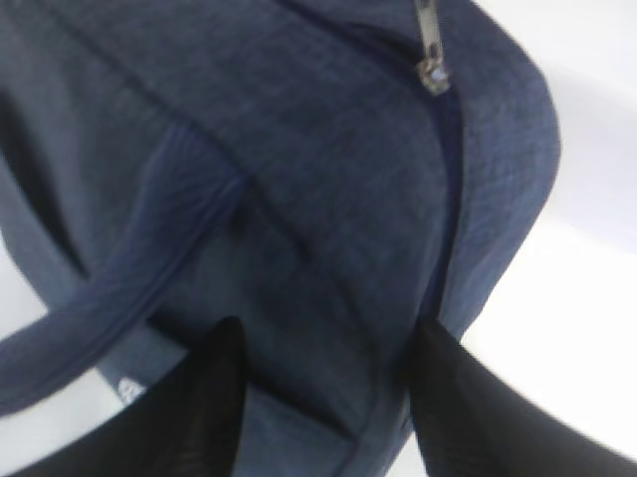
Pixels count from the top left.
Question: checking depth order, the point at (627, 163) or the point at (151, 436) nearer the camera?
Answer: Should be the point at (151, 436).

Question: What's the z-distance of the point at (551, 210) from the camera in millimetres? No need to be exact.
Answer: The depth is 340 mm.

Question: Which has the larger distance to the camera, the point at (545, 437) or the point at (101, 388)?
Answer: The point at (101, 388) is further away.

Question: Let me know the depth of the point at (593, 422). Report lengths in millimetres. No need to be exact.
Answer: It's 276 mm away.

Question: Is the point at (616, 282) in excess of 760 mm from the lens?
Answer: no

Question: Based on this photo, what's the distance between the point at (151, 436) and the point at (545, 437) in millimetres? No need to be exact.
Answer: Around 56 mm.

